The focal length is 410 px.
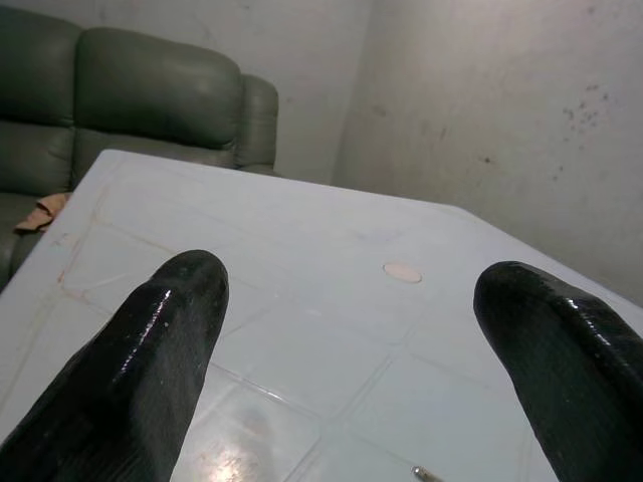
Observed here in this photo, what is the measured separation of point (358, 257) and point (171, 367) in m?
0.479

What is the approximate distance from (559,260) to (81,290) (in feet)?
2.891

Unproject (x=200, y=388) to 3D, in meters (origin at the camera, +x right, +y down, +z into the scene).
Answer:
(-0.027, 0.032, 0.088)

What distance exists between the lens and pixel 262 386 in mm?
284

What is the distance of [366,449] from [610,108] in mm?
879

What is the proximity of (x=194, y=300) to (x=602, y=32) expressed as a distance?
1059mm

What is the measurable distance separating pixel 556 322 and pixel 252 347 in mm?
273

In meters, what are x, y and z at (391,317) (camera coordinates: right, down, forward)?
(0.068, 0.078, 0.416)

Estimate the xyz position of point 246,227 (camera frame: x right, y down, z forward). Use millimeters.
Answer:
(-105, -18, 547)

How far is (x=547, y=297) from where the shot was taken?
0.256ft

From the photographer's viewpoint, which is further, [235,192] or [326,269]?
[235,192]

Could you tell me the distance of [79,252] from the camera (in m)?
0.386

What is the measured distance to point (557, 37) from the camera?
2.964ft

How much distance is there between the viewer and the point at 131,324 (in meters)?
0.066

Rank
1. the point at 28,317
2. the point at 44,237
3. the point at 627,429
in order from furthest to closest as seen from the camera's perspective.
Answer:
the point at 44,237
the point at 28,317
the point at 627,429

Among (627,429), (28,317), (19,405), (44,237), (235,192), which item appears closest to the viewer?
(627,429)

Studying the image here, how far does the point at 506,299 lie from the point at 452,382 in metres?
0.279

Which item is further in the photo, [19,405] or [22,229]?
[22,229]

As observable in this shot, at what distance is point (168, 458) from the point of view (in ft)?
0.233

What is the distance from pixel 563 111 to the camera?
881 mm

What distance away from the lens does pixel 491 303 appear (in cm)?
9.6

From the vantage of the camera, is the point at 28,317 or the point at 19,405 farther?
the point at 28,317

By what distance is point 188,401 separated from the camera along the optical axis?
80 millimetres
